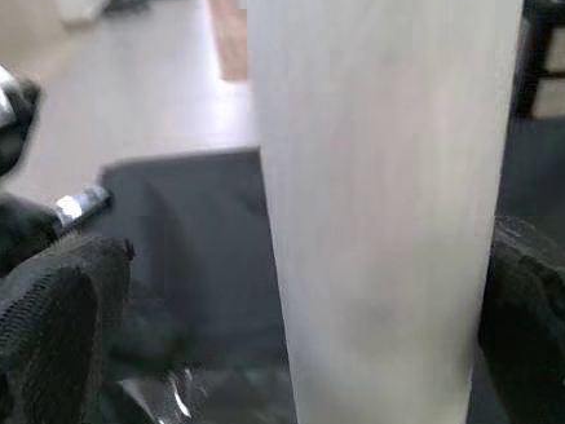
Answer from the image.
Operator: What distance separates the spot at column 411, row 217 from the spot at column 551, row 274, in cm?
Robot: approximately 2.2 centimetres
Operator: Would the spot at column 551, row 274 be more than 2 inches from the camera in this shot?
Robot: yes
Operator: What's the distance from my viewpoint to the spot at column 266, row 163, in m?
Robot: approximately 0.074 metres
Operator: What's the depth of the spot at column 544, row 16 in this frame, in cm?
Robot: approximately 83.7 centimetres
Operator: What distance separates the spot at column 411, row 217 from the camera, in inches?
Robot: approximately 2.7 inches
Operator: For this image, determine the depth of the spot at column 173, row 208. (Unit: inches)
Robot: approximately 16.3 inches
